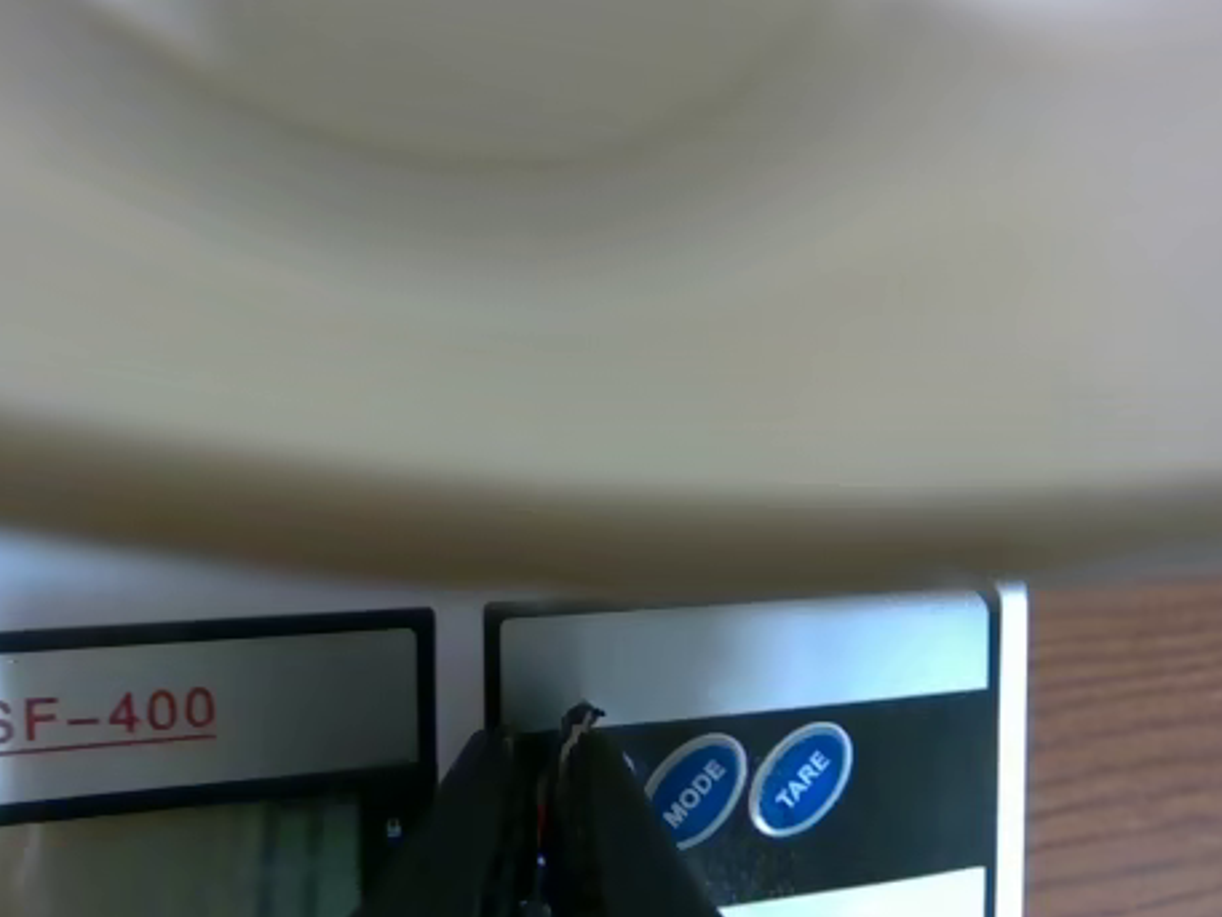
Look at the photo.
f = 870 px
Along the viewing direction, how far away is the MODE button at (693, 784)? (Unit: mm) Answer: 103mm
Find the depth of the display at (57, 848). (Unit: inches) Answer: 3.4in
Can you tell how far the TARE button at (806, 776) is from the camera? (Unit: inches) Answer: 4.2in
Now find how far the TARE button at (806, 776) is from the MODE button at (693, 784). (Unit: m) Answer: 0.015m
